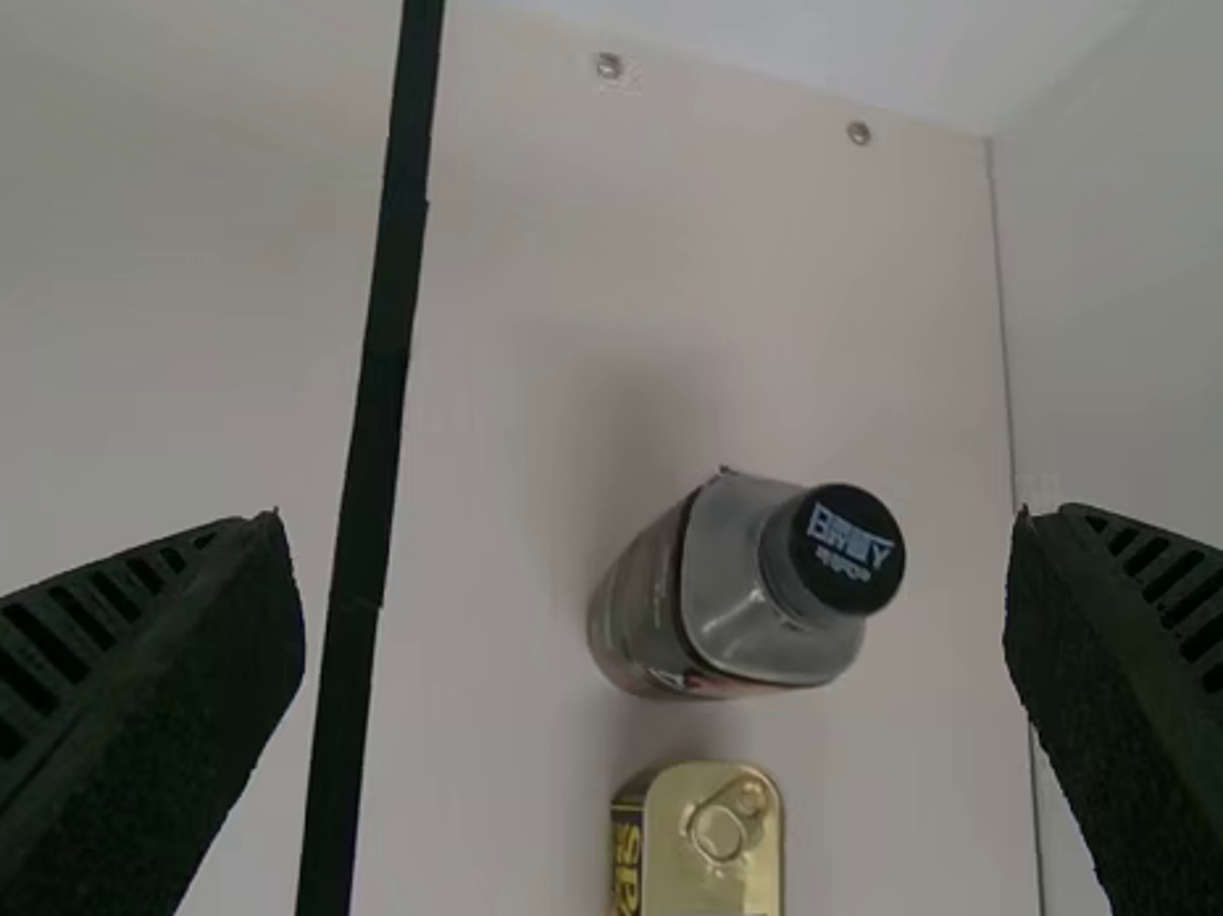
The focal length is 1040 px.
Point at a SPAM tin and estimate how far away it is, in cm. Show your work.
Location: (708, 909)
Edges: (608, 912), (782, 912)
Apparent size = 782 − 608 = 174 px
True size ≈ 6.4 cm
Depth = focal length × true size ÷ apparent size = 1040 × 6.4 ÷ 174 = 38.3 cm
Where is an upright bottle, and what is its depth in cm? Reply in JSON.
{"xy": [743, 588], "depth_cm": 30.7}
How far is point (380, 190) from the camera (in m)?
0.44
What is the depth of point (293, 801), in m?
0.37
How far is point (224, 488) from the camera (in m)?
0.39
